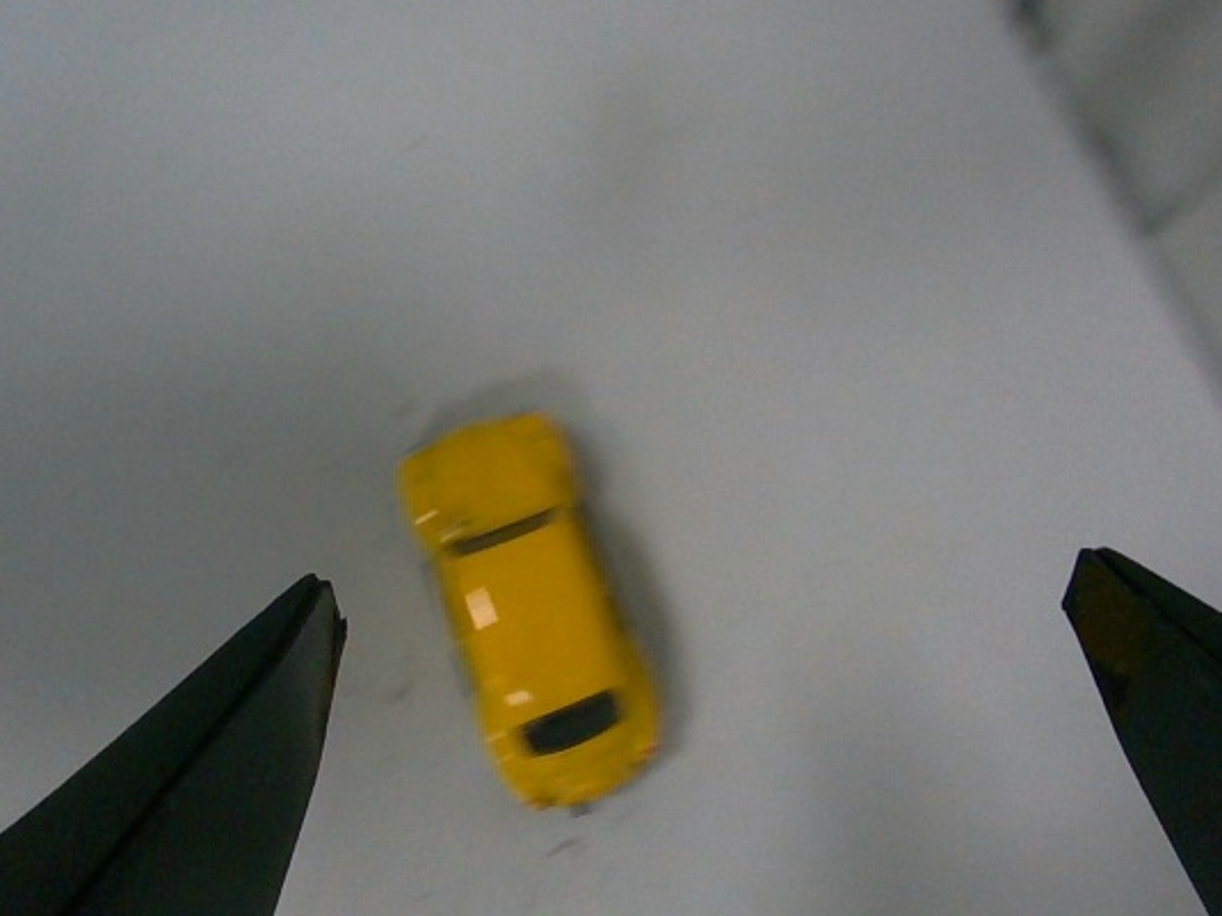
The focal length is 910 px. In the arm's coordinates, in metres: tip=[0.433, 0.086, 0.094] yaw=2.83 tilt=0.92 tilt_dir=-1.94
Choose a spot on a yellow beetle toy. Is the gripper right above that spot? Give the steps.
Yellow beetle toy: at (528, 608)
Where the gripper would land: (571, 684)
Offset right in the picture ~ -0.012 m
Offset up in the picture ~ 0.019 m
Picture right, in the arm's axes = (cos(yaw), sin(yaw)) = (cos(2.83), sin(2.83)) = (-0.952, 0.307)
Picture up, in the arm's axes = (-sin(yaw), cos(yaw)) = (-0.307, -0.952)
Move = offset right * picture right + offset up * picture up = -0.012 * (-0.952, 0.307) + 0.019 * (-0.307, -0.952) = (0.006, -0.022) m
Target = tip + move = (0.433, 0.086) + (0.006, -0.022) = (0.439, 0.064) m
Length of the move = sqrt(0.006**2 + (-0.022)**2) = 0.023 m
Lined up (within 0.02 m)? 0.023 >= 0.02, so no
